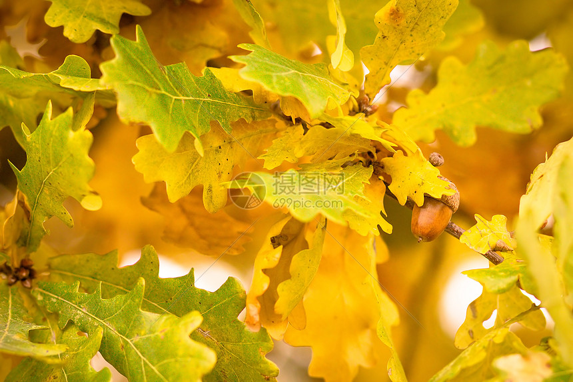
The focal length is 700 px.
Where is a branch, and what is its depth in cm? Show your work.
Position in the image: (452, 230)
Opposite edges: (384, 182), (501, 262)
Size in the image = sqrt((501 - 384)^2 + (262 - 182)^2) = 142 px
Physical size: about 5.8 cm
Depth = focal length * physical size / size in the image = 700 * 5.8 / 142 = 28.6 cm
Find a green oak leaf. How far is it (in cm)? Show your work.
Position in the image: (181, 302)
Opposite edges: (59, 256), (277, 370)
Size in the image = sqrt((277 - 59)^2 + (370 - 256)^2) = 246 px
Physical size: about 9.6 cm
Depth = focal length * physical size / size in the image = 700 * 9.6 / 246 = 27.3 cm
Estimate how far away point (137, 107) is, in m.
0.23
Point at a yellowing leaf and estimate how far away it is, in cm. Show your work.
Position in the image: (170, 94)
Opposite edges: (102, 65), (262, 118)
Size in the image = sqrt((262 - 102)^2 + (118 - 65)^2) = 169 px
Physical size: about 5.9 cm
Depth = focal length * physical size / size in the image = 700 * 5.9 / 169 = 24.4 cm
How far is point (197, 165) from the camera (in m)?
0.27
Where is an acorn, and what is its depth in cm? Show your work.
Position in the image: (434, 215)
Opposite edges: (416, 237), (456, 188)
Size in the image = sqrt((456 - 416)^2 + (237 - 188)^2) = 63 px
Physical size: about 2.5 cm
Depth = focal length * physical size / size in the image = 700 * 2.5 / 63 = 27.8 cm
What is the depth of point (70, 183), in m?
0.25
